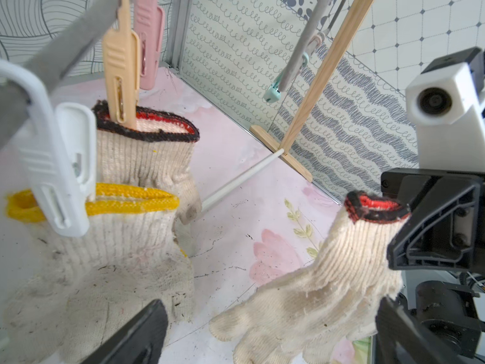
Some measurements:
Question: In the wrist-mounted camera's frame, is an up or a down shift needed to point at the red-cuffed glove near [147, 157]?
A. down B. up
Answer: B

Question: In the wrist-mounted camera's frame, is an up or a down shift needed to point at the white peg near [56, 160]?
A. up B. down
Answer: A

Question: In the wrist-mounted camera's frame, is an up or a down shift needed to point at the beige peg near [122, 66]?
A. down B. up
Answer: B

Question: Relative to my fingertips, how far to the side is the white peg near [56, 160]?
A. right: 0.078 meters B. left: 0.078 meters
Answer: B

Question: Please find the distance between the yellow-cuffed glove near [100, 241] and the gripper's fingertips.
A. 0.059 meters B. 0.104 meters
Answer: B

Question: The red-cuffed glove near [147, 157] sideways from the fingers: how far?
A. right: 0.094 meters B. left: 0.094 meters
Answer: B

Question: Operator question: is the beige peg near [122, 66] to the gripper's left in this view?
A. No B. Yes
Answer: B

